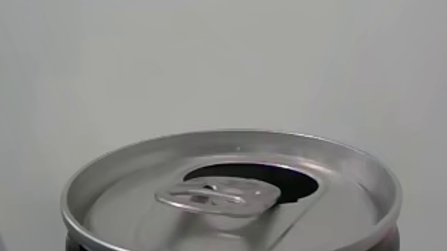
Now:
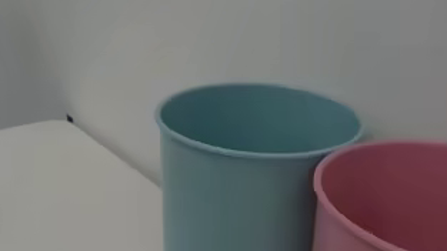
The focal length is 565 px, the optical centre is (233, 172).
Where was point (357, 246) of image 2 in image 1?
out of view
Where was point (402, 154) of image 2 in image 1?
out of view
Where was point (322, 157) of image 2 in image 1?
out of view
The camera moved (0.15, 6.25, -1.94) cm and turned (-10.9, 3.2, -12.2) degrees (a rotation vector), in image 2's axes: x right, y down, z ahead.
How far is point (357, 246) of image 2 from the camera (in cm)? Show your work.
In image 1: out of view, so can't triangulate
Depth: about 29.8 cm
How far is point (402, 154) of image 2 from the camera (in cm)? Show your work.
In image 1: out of view, so can't triangulate
Depth: about 41.1 cm
